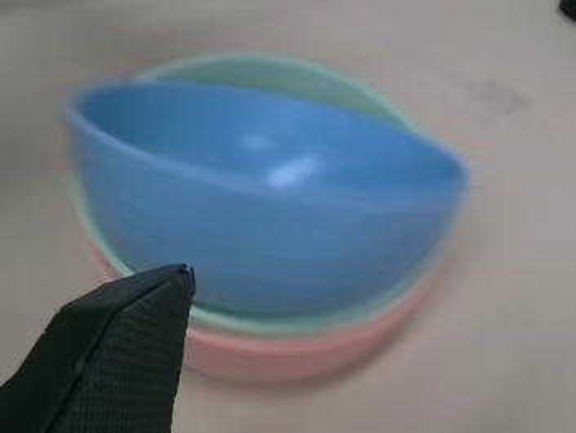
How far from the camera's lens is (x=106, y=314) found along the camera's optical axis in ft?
0.254

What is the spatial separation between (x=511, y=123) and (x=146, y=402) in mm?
381

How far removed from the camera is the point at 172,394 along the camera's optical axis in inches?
3.71

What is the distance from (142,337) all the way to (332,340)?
0.152m

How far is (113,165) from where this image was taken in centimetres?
19.1

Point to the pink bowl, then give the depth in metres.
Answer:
[292,350], 0.224 metres

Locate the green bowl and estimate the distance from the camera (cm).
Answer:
(271, 72), 32.8 cm

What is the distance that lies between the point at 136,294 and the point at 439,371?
0.203m

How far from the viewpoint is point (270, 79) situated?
32.7 cm

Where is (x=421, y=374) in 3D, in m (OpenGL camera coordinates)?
(0.055, -0.065, -0.261)

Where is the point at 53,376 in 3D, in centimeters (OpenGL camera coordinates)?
(-2.4, -1.6, -6.8)

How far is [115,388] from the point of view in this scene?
0.243 feet

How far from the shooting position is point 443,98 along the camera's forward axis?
0.421 m

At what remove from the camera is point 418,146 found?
27.4cm

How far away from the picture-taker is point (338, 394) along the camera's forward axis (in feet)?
0.820

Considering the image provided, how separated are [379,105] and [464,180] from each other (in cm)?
10.2
